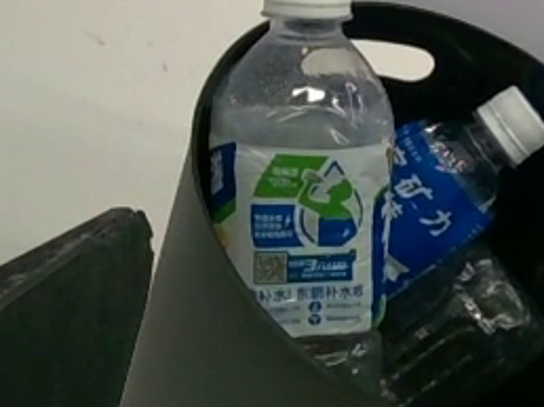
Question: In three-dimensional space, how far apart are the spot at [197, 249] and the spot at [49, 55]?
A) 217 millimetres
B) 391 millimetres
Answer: B

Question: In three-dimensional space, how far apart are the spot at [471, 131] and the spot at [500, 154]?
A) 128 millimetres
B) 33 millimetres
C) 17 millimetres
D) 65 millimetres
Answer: C

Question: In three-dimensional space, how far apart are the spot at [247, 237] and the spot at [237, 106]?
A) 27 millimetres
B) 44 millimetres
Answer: B

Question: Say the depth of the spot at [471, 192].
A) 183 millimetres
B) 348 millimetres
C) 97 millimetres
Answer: B

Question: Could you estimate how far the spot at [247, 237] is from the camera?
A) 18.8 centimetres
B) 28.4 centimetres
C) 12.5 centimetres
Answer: B

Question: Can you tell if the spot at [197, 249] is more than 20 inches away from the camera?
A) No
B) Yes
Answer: A

